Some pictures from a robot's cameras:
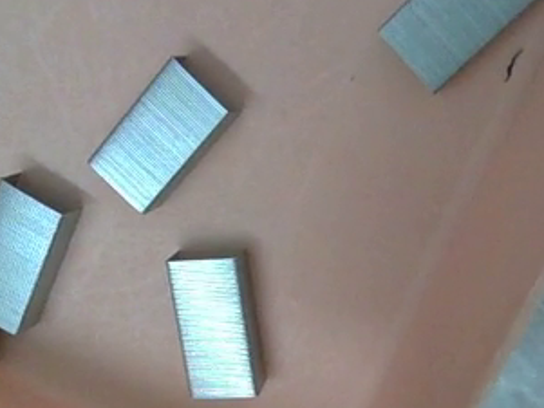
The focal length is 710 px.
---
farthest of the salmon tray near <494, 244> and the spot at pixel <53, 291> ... the spot at pixel <53, 291>
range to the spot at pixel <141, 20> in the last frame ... 120mm
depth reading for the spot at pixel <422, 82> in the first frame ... 109mm
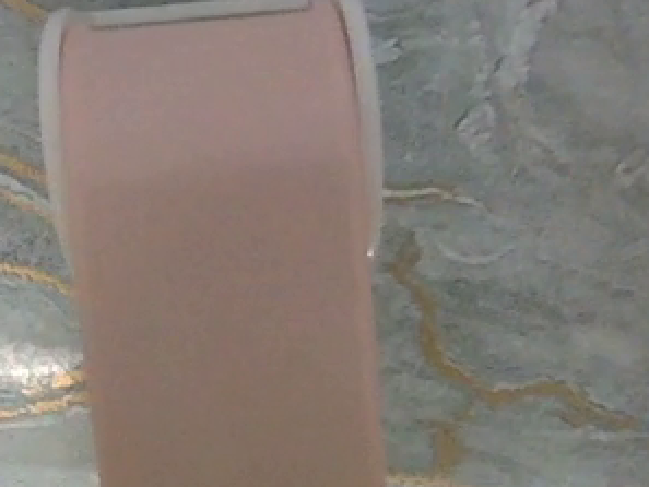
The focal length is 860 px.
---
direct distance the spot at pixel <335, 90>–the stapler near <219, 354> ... 22mm
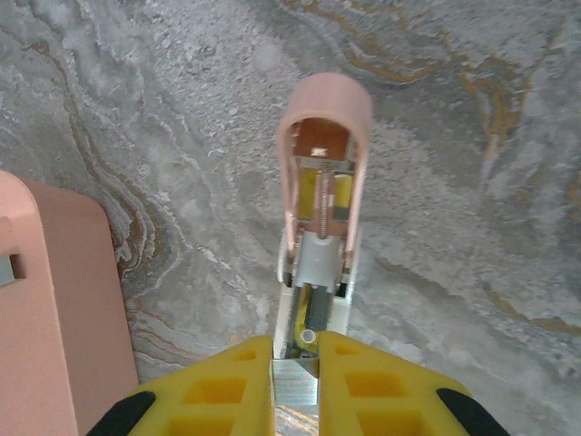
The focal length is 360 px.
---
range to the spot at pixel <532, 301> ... 131mm
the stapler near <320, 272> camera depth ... 123mm
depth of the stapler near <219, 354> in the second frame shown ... 64mm
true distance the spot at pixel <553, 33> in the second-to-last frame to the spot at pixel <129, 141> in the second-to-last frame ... 50mm
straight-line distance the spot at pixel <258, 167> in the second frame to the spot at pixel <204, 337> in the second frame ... 13mm
